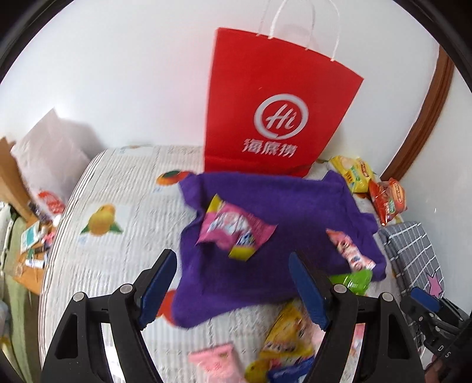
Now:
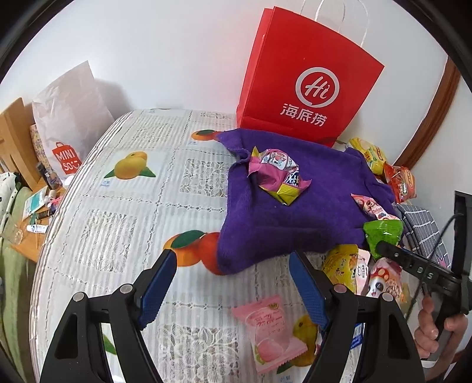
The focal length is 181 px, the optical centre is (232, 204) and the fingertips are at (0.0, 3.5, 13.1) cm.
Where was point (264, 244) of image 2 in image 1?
[215, 304]
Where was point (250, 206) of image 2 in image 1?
[202, 269]
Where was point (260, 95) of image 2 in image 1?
[218, 134]
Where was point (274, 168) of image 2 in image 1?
[223, 232]
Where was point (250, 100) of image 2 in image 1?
[208, 140]
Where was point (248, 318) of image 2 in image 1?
[199, 364]
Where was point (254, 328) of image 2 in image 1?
[205, 372]
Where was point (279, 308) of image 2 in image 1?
[228, 357]
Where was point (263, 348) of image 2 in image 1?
out of view
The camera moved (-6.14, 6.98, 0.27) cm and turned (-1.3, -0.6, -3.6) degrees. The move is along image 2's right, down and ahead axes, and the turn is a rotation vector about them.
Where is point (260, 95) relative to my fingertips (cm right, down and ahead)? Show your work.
In image 1: (218, 134)
Lens distortion: too large to triangulate
Depth ≈ 27.1 cm
Right of the camera ≈ 4.9 cm
Down from the camera ≈ -18.9 cm
From the fingertips = (right, down, depth) - fingertips = (4.9, -18.9, 27.1) - (0.0, 3.5, 13.1) = (4.9, -22.4, 14.0) cm
Between the fingers? no
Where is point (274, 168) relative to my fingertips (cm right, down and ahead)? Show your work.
In image 1: (223, 232)
Lens distortion: small
Without the rotation = (223, 232) rotated by (1.3, 0.6, 3.6) degrees = (223, 227)
Disparity in y = 227 - 168 = 59 px
Pixels from centre = 227 - 204 = 23 px
Depth = (focal length · move down - pixels from centre · move ahead) / disparity = (181 · 6.98 - 23 · 0.27) / 59 = (1263.38 - 6.21) / 59 = 1257.17 / 59 = 21.3 cm
Right of the camera ≈ 5.1 cm
Down from the camera ≈ -4.4 cm
From the fingertips = (right, down, depth) - fingertips = (5.1, -4.4, 21.3) - (0.0, 3.5, 13.1) = (5.1, -7.9, 8.2) cm
Between the fingers? no
